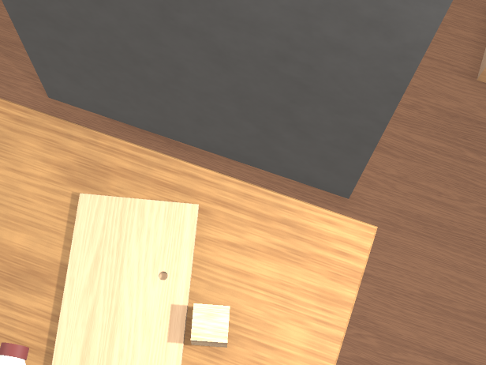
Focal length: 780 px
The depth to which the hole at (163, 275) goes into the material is 8 millimetres.
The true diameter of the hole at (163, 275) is 10 millimetres.
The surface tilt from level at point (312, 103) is 90 deg.
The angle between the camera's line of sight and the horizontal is 71 deg.
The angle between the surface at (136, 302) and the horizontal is 0 deg.
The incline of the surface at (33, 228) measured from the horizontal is 0 deg.
